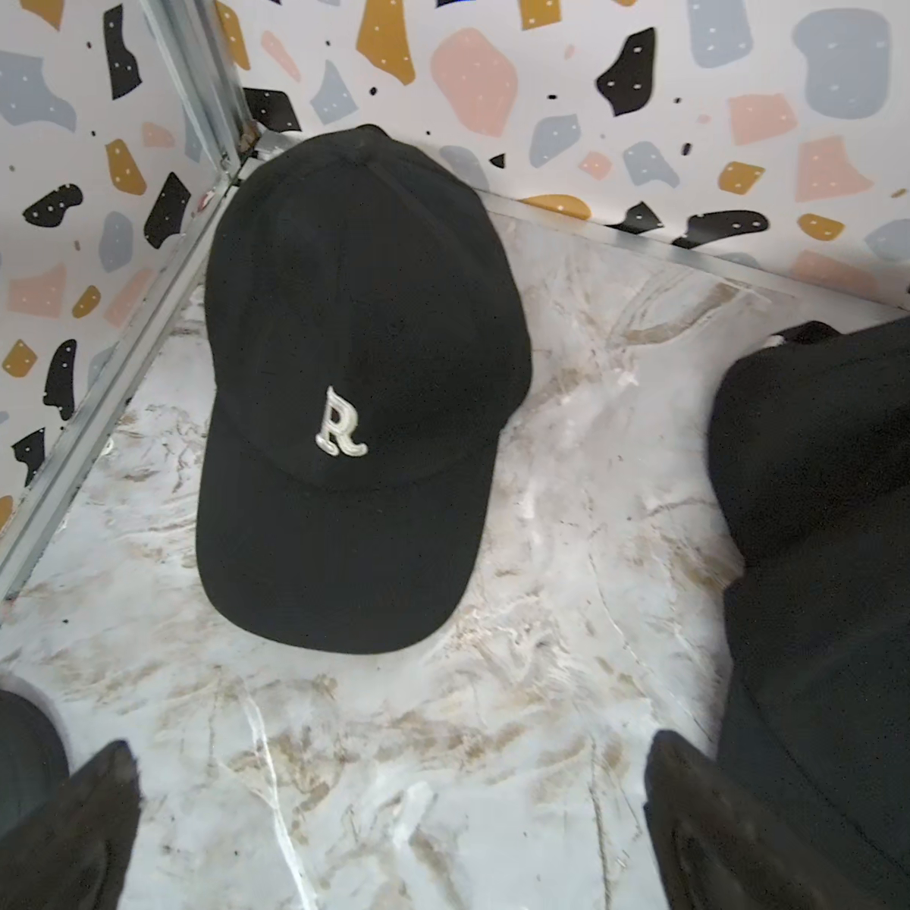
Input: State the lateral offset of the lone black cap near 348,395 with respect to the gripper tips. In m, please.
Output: left: 0.019
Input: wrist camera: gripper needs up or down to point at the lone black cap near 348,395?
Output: up
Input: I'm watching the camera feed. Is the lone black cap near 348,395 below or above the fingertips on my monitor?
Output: above
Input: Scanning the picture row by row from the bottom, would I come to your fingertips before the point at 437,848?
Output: no
